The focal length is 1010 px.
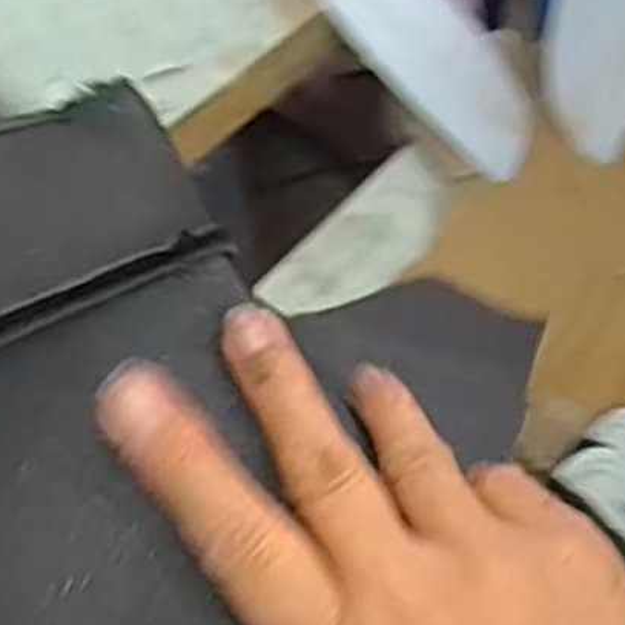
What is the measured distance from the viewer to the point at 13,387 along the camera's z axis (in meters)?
0.239

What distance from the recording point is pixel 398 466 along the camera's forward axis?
256 mm

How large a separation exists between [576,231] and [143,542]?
0.411 meters

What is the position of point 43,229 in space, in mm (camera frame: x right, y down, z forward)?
(-66, -20, 262)

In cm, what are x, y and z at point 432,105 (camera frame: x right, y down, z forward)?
(7.3, -12.5, 61.5)

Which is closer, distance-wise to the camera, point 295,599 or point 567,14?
point 295,599

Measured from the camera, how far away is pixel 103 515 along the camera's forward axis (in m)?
0.226

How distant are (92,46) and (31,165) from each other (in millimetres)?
364

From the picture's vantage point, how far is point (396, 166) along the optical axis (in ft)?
2.034

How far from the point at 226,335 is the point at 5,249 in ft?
0.187

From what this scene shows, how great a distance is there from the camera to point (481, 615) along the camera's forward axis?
0.211m

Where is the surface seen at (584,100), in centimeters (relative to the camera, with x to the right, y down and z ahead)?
(16.3, -12.7, 60.0)

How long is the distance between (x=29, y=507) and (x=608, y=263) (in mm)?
413

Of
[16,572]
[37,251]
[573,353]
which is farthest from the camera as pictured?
[573,353]

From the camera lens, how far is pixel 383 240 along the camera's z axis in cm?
59.1

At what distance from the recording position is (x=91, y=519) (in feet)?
0.740

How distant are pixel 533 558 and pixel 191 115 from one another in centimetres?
42.1

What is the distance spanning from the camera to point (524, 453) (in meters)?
0.501

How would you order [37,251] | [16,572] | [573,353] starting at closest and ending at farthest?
1. [16,572]
2. [37,251]
3. [573,353]

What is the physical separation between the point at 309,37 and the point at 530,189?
0.162 meters

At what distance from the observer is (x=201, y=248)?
28.4cm

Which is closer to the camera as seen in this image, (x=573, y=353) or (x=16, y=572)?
(x=16, y=572)
